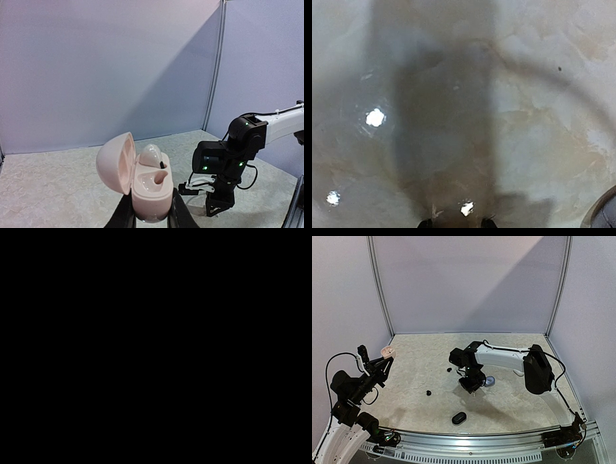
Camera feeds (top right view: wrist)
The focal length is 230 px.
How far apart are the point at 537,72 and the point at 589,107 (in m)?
0.026

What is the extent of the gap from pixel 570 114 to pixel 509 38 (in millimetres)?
34

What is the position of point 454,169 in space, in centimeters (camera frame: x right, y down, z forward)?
(-0.3, 2.0, 8.0)

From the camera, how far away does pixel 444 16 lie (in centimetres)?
5.9

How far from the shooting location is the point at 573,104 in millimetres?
72

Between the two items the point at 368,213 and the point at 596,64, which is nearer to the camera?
the point at 596,64

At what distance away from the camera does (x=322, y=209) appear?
0.087 metres

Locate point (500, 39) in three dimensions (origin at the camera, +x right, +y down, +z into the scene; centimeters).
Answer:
(1.1, -2.1, 6.2)

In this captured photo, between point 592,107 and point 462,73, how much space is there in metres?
0.048

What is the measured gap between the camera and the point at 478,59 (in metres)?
0.064

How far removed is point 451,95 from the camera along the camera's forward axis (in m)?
0.068

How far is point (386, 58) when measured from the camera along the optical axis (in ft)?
0.204

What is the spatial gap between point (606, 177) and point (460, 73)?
0.270 ft

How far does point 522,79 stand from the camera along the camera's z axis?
0.223ft

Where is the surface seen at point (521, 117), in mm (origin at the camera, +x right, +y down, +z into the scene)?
(19, 1, 73)

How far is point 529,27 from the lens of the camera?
6.1cm

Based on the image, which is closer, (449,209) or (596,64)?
(596,64)

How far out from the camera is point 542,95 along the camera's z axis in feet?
0.231

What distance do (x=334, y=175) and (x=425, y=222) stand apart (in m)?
0.042
